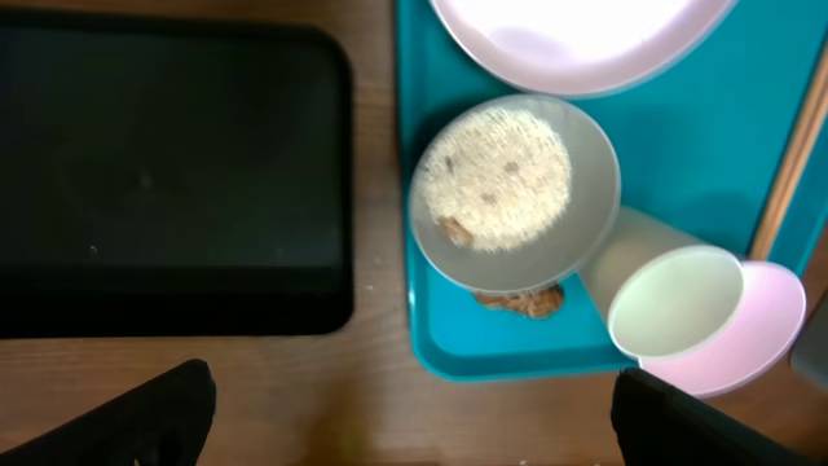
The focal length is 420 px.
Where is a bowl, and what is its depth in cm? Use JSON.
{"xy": [531, 267], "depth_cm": 27.5}
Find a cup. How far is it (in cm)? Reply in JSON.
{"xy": [663, 278], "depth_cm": 22.4}
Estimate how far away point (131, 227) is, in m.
0.273
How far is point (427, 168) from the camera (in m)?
0.258
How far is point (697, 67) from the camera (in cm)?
25.8
